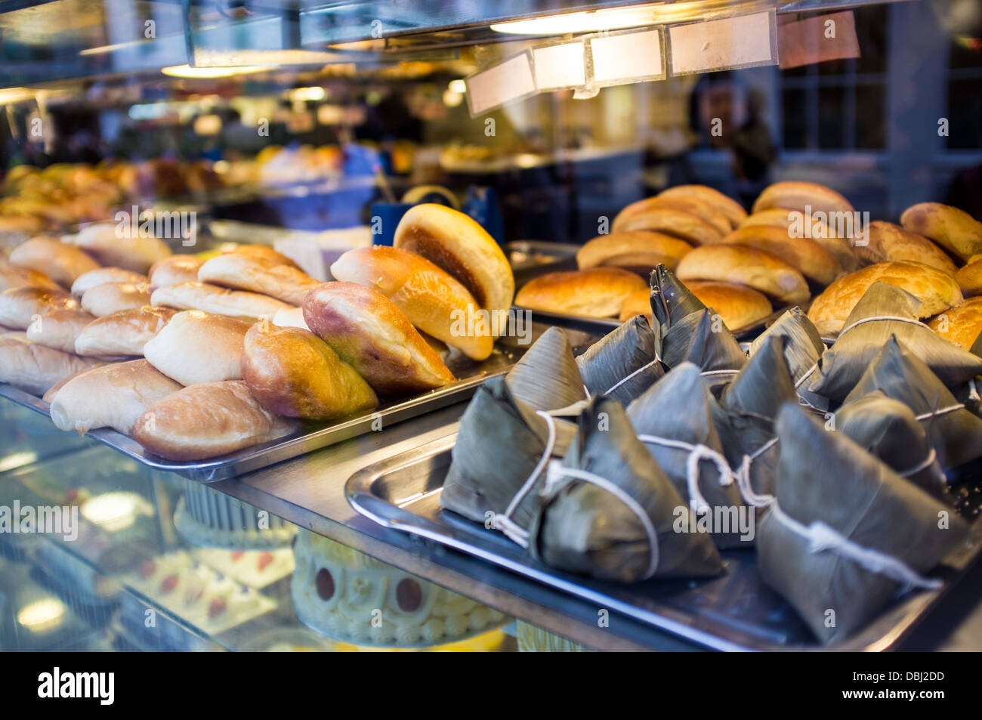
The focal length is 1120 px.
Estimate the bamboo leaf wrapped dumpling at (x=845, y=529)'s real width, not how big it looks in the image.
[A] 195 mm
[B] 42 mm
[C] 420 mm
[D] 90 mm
[D] 90 mm
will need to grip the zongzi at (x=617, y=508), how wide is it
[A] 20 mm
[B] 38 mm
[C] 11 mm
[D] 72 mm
[D] 72 mm
